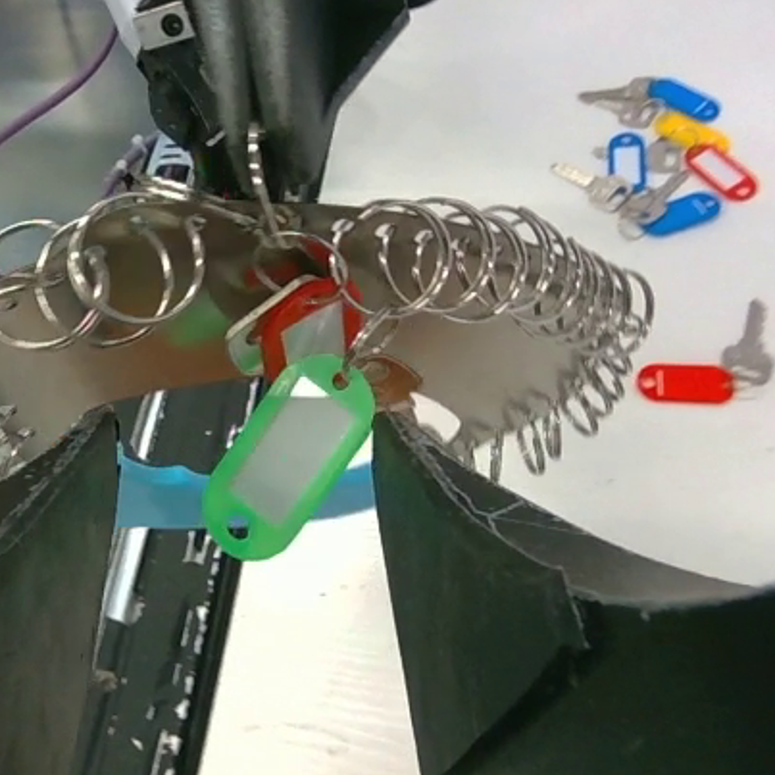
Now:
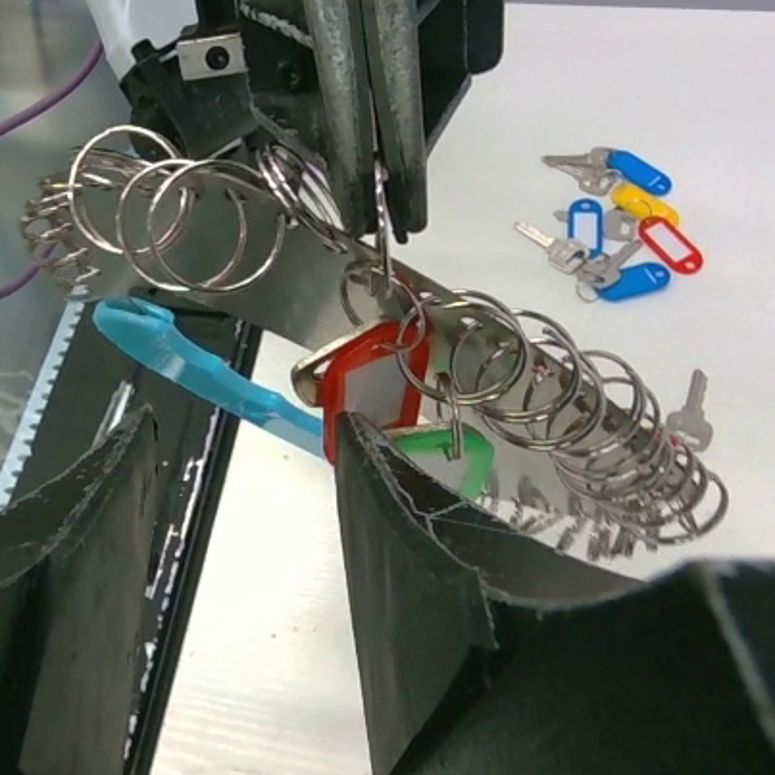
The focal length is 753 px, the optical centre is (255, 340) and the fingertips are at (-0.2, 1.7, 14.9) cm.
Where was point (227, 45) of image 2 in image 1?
[179, 11]
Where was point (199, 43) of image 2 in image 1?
[153, 12]
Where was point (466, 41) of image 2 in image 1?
out of view
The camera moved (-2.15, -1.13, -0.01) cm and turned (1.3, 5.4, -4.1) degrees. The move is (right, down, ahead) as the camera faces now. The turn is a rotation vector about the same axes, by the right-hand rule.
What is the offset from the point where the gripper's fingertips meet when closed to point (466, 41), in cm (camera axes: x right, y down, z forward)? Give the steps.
Same point in image 1: out of view, so can't triangulate
Estimated depth ~ 16.9 cm
Right of the camera = (x - centre x) * depth / focal length = (466 - 255) * 16.9 / 753 = 4.7 cm
Down from the camera = (y - centre y) * depth / focal length = (41 - 340) * 16.9 / 753 = -6.7 cm
From the fingertips = (right, down, depth) - fingertips = (4.7, -6.7, 16.9) - (-0.2, 1.7, 14.9) = (4.9, -8.4, 2.0) cm
Would closing now pinch that exact spot? no
